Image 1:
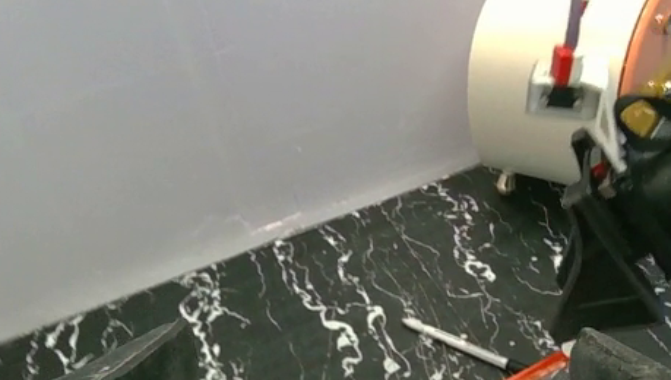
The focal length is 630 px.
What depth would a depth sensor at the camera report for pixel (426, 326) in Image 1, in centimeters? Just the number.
63.2

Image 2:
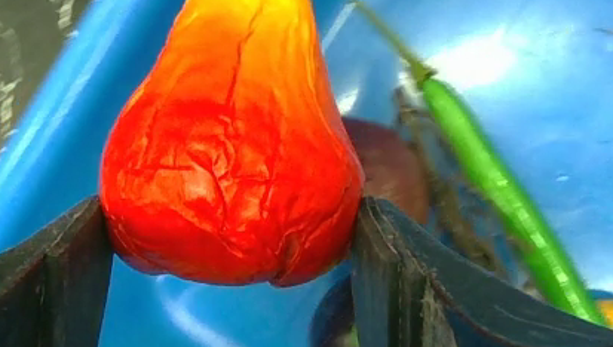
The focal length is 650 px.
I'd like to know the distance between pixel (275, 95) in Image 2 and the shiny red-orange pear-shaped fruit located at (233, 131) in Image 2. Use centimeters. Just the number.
1.2

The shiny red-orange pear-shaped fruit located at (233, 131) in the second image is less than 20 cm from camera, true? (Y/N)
Y

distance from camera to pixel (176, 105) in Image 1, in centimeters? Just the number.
71.1

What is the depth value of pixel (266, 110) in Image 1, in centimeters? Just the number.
74.6

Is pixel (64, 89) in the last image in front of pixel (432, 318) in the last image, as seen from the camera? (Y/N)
N

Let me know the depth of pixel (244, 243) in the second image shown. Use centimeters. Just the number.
12.1

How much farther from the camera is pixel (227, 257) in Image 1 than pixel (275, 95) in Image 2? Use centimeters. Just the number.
66.4

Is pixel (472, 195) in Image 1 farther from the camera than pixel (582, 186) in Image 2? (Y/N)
Y

